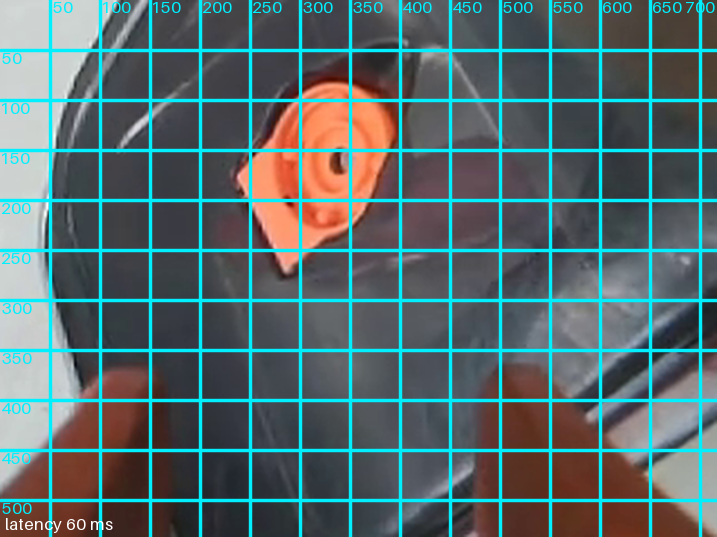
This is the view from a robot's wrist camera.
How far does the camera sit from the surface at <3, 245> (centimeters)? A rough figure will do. About 40 centimeters.
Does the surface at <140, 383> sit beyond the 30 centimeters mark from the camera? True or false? false
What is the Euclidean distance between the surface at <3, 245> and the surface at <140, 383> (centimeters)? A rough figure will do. Estimated: 31 centimeters.
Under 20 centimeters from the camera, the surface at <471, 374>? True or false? false
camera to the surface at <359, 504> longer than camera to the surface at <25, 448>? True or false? false
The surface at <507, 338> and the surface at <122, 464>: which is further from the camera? My answer is the surface at <507, 338>.
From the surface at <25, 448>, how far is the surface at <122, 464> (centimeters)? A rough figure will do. I'd say 30 centimeters.
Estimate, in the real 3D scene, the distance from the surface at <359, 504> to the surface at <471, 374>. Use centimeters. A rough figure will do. roughly 5 centimeters
